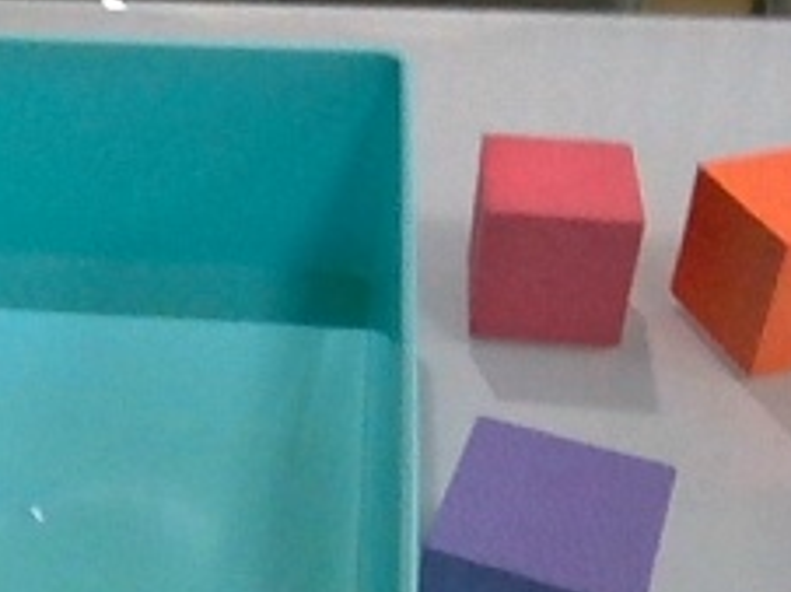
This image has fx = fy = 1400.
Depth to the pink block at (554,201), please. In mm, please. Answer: 514 millimeters
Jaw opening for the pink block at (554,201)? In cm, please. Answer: 5.9 centimeters
